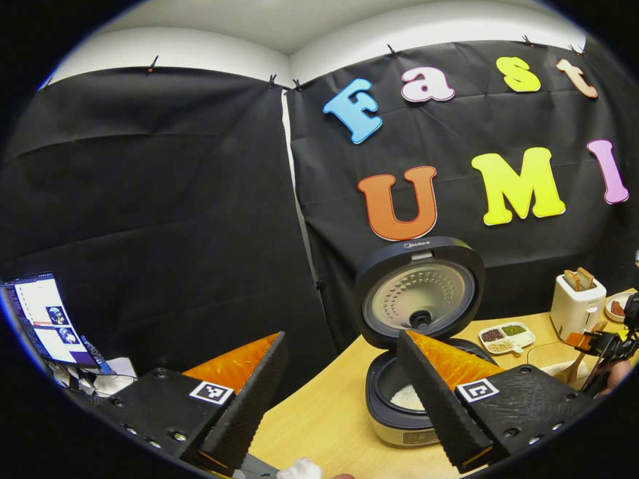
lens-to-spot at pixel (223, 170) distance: 83.2 centimetres
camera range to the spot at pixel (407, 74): 72.2 centimetres
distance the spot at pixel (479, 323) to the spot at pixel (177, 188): 113.2 centimetres
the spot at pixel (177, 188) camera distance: 70.3 centimetres
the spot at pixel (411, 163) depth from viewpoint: 79.3 centimetres
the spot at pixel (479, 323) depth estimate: 56.2 centimetres
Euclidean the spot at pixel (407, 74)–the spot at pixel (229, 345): 145.4 centimetres
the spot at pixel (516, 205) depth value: 56.9 centimetres
